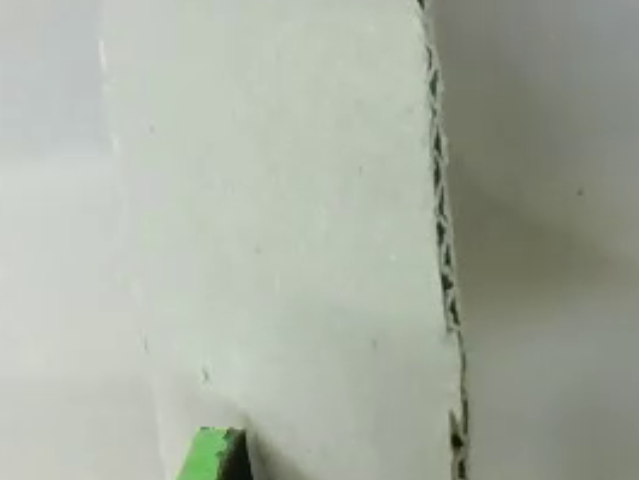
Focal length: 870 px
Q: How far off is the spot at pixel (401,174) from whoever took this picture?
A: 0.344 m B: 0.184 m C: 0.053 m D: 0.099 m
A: D
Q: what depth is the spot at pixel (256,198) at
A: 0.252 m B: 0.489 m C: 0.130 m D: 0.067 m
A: C
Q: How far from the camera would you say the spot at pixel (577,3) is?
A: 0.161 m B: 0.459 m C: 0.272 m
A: C
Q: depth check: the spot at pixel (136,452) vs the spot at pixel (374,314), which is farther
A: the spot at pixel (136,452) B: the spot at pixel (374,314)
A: A
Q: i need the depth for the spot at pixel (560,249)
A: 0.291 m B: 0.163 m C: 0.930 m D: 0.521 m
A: A
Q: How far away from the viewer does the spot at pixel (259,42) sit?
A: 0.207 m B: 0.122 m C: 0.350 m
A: B
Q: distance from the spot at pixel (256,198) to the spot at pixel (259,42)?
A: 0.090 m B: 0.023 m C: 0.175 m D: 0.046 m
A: B
